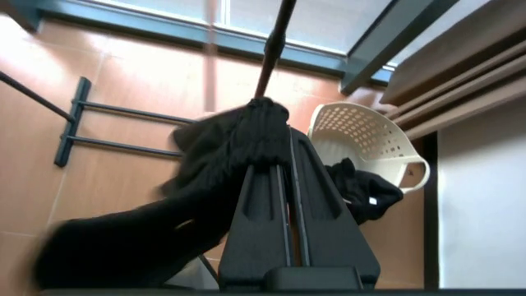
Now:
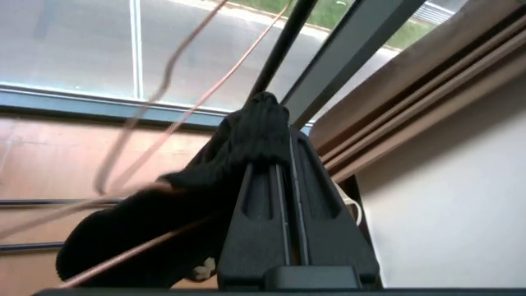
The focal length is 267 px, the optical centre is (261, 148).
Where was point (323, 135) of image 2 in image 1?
[404, 81]
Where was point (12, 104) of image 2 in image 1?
[106, 21]
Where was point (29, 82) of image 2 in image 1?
[118, 0]
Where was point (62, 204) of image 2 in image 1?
[139, 114]
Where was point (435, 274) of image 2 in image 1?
[509, 262]
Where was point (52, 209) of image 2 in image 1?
[130, 117]
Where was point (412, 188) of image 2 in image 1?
[509, 160]
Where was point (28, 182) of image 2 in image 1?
[114, 91]
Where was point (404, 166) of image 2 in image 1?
[506, 131]
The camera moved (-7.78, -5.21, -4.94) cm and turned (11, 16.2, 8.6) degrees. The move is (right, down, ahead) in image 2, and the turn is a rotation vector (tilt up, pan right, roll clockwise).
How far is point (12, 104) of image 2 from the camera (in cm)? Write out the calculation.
In image 1: (106, 21)
Lens distortion: small
With the camera's turn undone = (106, 21) rotated by (-11, -16.2, -8.6) degrees = (-19, 91)
Shift in x = -19 − 12 = -31 px
Pixels from centre = -19 − 261 = -280 px
Depth = (focal length × move right − pixels from centre × move ahead) / shift = (267 × (-7.78) − (-280) × (-4.94)) / (-31) = (-2077.26 − 1383.2) / (-31) = -3460.46 / (-31) = 111.6 cm
